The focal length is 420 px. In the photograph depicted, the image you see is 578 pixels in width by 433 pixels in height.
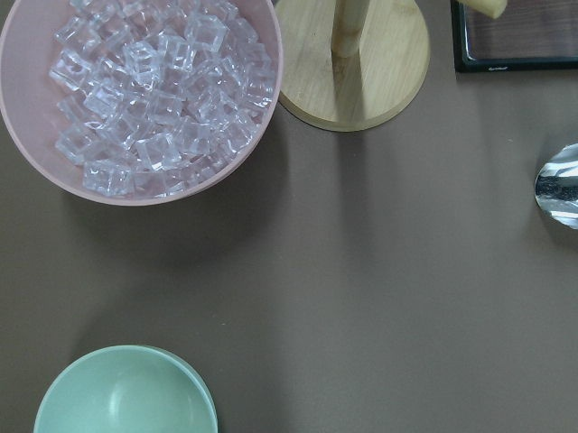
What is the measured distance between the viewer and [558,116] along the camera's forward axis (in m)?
0.371

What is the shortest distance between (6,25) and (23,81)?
0.123 feet

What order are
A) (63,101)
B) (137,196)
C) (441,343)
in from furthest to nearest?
(441,343), (63,101), (137,196)

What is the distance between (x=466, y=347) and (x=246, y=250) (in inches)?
8.12

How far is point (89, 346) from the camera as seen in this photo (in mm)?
365

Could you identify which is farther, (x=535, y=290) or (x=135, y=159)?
(x=535, y=290)

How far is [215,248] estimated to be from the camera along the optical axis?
1.209ft

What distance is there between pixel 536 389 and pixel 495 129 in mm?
226

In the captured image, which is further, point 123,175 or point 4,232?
point 4,232

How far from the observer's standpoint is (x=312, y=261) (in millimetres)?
365

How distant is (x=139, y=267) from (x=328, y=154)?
195mm

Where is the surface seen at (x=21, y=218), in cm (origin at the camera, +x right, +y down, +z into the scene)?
(-24.2, 0.3, 37.5)

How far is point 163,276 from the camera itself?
1.206ft

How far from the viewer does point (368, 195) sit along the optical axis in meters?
0.369

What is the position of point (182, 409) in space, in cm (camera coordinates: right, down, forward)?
(-9.2, 16.6, 35.7)

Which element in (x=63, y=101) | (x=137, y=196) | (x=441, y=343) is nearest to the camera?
(x=137, y=196)

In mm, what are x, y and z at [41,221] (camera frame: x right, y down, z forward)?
(-223, 6, 375)

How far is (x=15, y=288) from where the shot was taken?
1.214 ft

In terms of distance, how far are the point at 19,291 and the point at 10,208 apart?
75 mm

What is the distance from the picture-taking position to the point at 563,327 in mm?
355

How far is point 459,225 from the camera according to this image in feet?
1.197

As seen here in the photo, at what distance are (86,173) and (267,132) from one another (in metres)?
0.155
